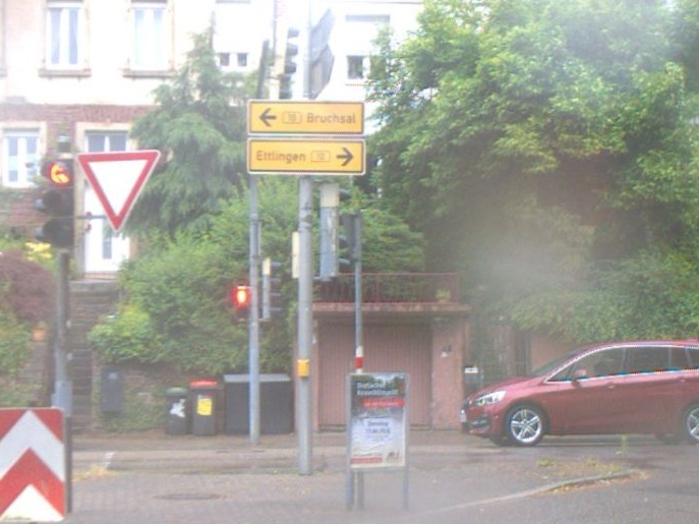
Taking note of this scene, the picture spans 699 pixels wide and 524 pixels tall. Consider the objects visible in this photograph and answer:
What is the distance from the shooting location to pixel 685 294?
33.9 meters

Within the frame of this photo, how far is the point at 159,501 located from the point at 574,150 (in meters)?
24.7

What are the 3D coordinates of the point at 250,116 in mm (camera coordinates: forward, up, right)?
(19672, 1653, -1180)

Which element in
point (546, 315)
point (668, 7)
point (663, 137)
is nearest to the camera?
point (546, 315)

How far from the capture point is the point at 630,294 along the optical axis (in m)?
33.7

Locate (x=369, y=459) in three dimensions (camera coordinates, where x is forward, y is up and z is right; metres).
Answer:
(15.76, -1.81, 0.20)

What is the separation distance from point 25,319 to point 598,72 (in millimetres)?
13273

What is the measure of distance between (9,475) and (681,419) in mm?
16394

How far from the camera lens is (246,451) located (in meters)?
11.6

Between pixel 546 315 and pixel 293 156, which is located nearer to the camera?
pixel 293 156

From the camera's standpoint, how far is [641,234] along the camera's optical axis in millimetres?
37207

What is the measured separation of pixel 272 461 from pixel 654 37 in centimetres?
2631

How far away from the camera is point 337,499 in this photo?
1585cm

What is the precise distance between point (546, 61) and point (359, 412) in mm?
20422

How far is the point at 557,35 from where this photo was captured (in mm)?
35463

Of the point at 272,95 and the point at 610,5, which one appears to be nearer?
the point at 272,95

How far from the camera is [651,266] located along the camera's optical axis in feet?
111

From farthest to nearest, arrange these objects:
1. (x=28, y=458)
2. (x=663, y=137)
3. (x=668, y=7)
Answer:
(x=668, y=7), (x=663, y=137), (x=28, y=458)

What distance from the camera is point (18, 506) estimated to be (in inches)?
448

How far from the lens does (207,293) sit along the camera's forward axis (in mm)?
34003

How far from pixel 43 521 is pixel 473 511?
400 cm

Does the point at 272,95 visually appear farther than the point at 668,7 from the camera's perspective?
No

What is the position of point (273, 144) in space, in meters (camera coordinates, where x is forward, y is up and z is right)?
(19.72, 1.33, -0.92)
